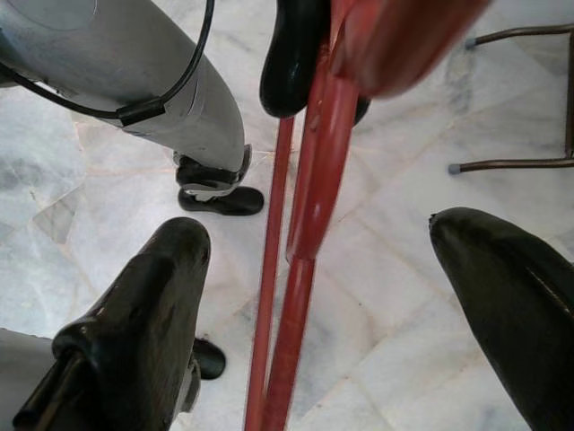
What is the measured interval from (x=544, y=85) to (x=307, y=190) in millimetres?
1144

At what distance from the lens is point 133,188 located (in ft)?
2.71

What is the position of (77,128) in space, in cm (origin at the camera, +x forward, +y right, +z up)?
(87.2, -50.2, 19.7)

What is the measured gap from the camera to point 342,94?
0.225ft

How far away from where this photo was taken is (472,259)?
0.08 metres

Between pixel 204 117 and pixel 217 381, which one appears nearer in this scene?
pixel 204 117

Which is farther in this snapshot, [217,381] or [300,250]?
[217,381]

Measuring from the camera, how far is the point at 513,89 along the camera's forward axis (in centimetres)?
95.1

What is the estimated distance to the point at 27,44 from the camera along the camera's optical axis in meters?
0.20

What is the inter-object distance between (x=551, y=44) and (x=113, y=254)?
4.035 ft

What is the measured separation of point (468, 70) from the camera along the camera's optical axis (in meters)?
0.96

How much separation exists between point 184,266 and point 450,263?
0.07 m

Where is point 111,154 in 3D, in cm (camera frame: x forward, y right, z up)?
(85.0, -40.9, 13.1)

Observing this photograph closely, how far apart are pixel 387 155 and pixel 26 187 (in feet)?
2.74

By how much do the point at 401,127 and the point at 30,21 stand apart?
82.6 centimetres

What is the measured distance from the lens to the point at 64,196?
2.697ft

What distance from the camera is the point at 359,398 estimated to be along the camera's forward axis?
71.2cm

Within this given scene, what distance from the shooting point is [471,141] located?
900mm

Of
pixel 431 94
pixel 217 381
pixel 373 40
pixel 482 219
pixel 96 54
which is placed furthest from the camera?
pixel 431 94

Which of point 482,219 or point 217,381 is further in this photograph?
point 217,381

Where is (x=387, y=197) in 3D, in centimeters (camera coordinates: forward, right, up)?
(83.3, 22.6, 3.0)

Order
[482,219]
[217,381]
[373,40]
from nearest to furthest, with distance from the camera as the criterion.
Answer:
[373,40], [482,219], [217,381]

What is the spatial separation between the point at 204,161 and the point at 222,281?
39.9 centimetres
